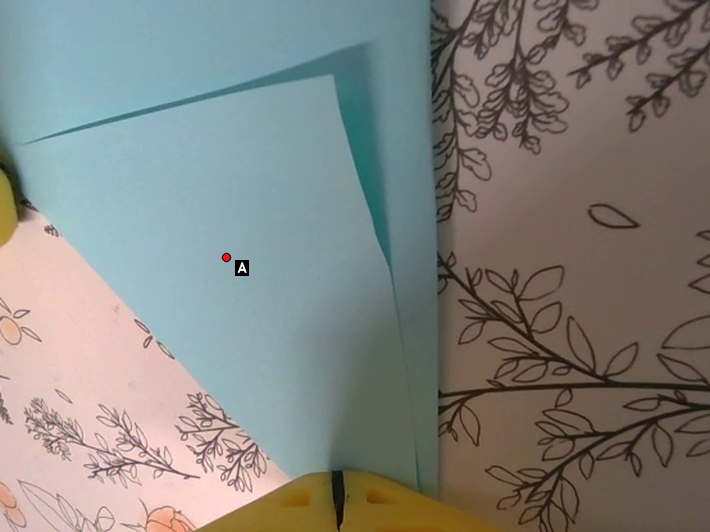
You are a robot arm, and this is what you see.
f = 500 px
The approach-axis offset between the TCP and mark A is 1.2 centimetres.
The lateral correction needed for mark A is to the left.
